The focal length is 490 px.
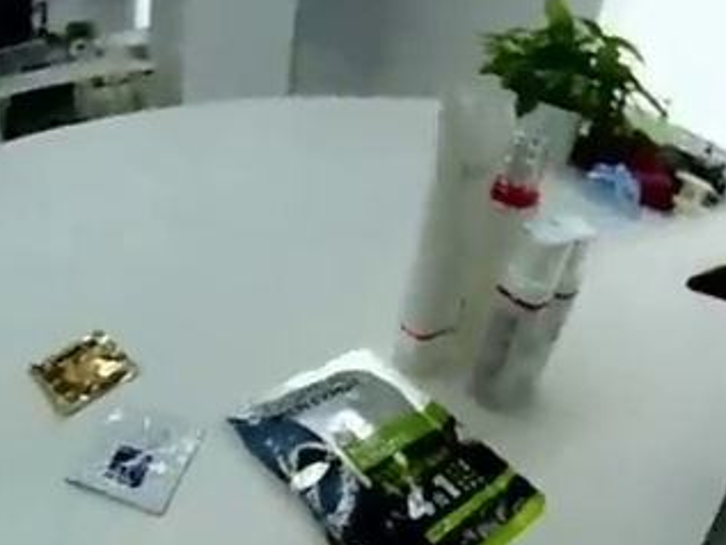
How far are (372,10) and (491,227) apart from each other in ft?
10.103

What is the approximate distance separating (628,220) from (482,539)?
2.374ft

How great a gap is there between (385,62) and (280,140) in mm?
2432

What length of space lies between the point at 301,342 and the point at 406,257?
0.173 meters

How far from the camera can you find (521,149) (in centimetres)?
28.4

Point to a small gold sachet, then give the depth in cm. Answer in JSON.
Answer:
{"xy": [85, 369], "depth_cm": 27.8}

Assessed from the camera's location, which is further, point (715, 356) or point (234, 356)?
point (715, 356)

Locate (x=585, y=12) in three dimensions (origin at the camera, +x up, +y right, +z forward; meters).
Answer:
(1.356, 1.088, 1.988)

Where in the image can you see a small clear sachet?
(133, 459)

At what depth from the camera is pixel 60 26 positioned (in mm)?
3853

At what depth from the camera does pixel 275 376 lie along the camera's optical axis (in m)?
0.299

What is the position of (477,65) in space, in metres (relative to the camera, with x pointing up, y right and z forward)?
(1.198, 0.643, 2.528)

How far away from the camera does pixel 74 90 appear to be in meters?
2.615

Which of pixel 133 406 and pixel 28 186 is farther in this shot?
pixel 28 186

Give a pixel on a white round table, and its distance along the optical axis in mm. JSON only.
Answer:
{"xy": [243, 275], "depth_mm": 400}

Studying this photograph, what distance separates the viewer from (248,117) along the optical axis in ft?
3.128

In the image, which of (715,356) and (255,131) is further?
(255,131)

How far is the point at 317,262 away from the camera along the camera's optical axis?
435 mm

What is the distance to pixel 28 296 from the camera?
1.117 ft

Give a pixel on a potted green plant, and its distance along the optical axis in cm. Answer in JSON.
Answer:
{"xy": [575, 65], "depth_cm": 90.3}

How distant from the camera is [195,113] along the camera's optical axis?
0.971 meters
